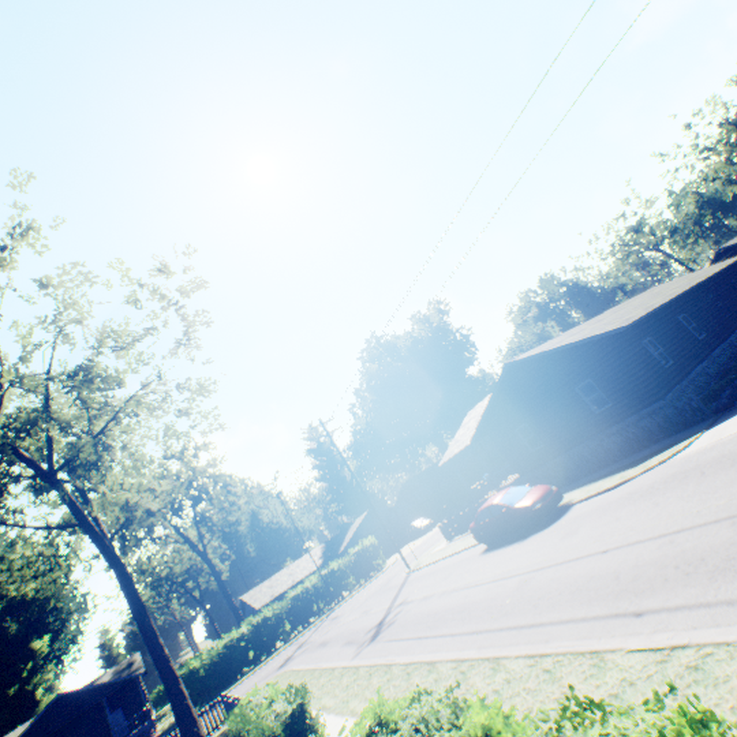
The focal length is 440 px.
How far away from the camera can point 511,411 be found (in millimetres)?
25931

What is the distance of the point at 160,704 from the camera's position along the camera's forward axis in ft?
211

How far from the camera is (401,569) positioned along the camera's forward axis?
32.5m

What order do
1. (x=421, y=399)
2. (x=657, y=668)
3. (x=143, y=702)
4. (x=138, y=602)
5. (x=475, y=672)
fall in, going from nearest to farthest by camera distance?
1. (x=657, y=668)
2. (x=475, y=672)
3. (x=138, y=602)
4. (x=143, y=702)
5. (x=421, y=399)

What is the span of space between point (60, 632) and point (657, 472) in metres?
81.1

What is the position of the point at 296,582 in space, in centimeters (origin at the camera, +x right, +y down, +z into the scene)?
(-843, 2514, 5271)

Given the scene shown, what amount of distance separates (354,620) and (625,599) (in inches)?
819

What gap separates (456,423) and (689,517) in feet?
224

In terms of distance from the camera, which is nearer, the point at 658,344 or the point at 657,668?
the point at 657,668

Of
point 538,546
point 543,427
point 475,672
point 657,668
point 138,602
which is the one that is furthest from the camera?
point 543,427

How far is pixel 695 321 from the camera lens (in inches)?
964

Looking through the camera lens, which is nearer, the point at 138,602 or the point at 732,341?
the point at 138,602

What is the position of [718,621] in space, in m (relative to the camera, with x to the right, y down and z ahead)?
(4.72, 3.40, 6.00)

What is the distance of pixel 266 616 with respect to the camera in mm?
38025

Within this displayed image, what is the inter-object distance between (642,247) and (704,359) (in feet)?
171

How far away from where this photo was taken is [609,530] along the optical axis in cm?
1191

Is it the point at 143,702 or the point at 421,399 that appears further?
the point at 421,399

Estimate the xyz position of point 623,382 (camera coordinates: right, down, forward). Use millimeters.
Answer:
(11865, 649, 20309)

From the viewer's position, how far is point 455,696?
4.27m

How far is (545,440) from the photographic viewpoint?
24.7 metres

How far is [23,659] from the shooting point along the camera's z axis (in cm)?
5563

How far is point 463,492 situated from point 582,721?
50969mm

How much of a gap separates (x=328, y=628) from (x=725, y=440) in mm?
25494
